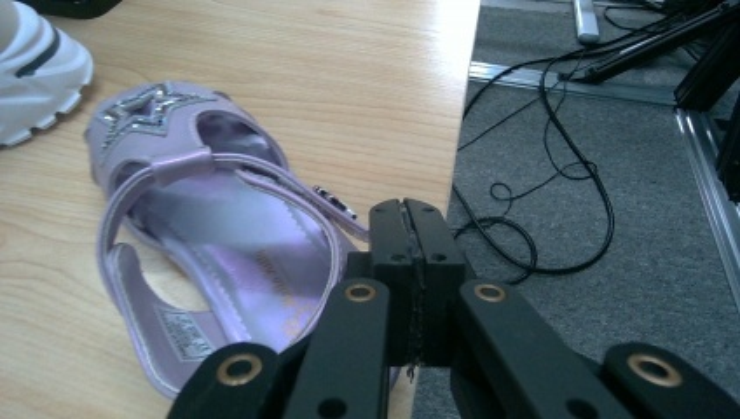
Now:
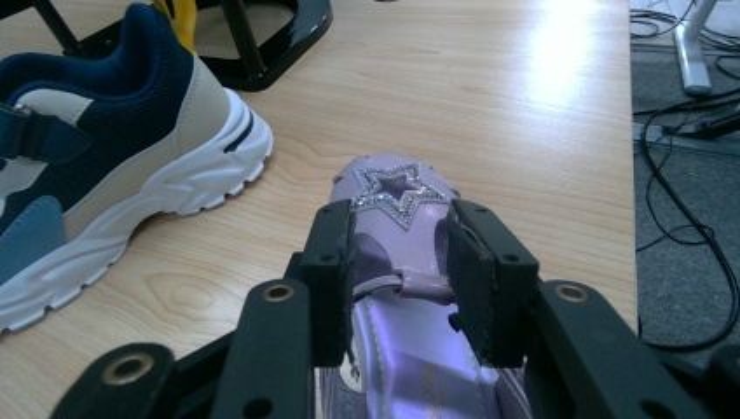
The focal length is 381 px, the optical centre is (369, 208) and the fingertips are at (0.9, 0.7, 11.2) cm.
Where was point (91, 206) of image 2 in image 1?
out of view
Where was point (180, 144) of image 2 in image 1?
out of view
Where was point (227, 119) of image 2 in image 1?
[16, 37]
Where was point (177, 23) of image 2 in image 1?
out of view
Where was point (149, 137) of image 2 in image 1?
out of view
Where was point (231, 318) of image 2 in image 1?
[24, 257]
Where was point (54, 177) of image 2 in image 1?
out of view
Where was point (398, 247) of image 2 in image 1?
[160, 152]
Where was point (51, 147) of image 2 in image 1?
out of view
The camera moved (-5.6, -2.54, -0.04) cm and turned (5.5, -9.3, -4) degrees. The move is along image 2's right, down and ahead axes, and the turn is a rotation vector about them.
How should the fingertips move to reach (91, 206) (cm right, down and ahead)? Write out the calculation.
Same point in image 1: out of view, so can't triangulate
Depth ≈ 19.6 cm
Right of the camera = (x − centre x) × depth / focal length = (91 − 369) × 19.6 / 381 = -14.3 cm
Down from the camera = (y − centre y) × depth / focal length = (206 − 208) × 19.6 / 381 = -0.1 cm
Offset = (right, down, depth) − fingertips = (-14.3, -0.1, 19.6) − (0.9, 0.7, 11.2) = (-15.2, -0.8, 8.4) cm
Would the fingertips close on that exact spot? no
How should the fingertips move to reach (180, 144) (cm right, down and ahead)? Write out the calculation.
Same point in image 1: out of view, so can't triangulate
Depth ≈ 21.0 cm
Right of the camera = (x − centre x) × depth / focal length = (180 − 369) × 21.0 / 381 = -10.4 cm
Down from the camera = (y − centre y) × depth / focal length = (144 − 208) × 21.0 / 381 = -3.5 cm
Offset = (right, down, depth) − fingertips = (-10.4, -3.5, 21.0) − (0.9, 0.7, 11.2) = (-11.3, -4.2, 9.8) cm
Would the fingertips close on that exact spot? no
